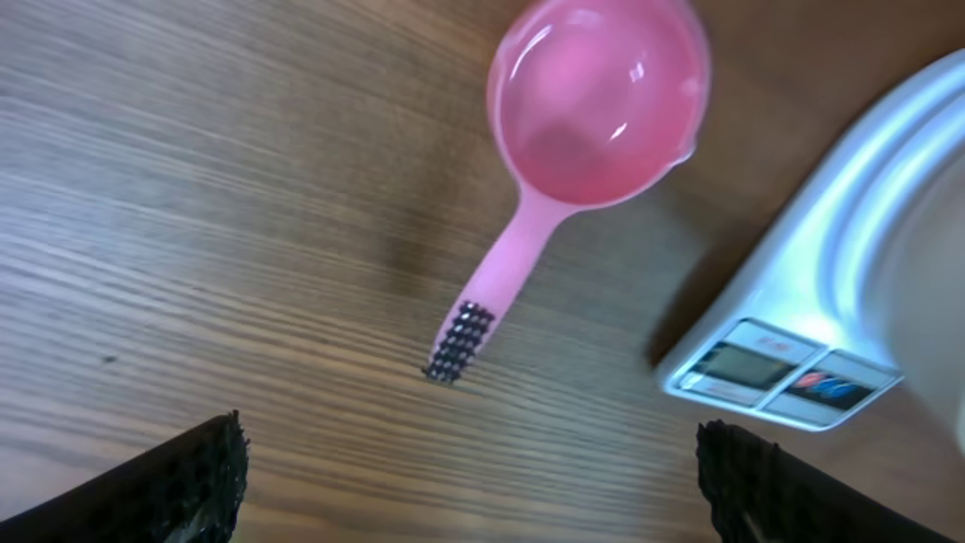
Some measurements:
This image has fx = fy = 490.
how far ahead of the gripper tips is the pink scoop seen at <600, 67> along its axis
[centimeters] 12.7
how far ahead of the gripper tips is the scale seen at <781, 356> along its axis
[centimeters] 14.6
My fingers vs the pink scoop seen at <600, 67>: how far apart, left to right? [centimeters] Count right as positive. 4.4
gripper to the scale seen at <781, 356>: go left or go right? right
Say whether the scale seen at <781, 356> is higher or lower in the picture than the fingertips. higher
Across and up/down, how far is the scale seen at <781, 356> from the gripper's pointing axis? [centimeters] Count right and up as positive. [16.2, -8.5]
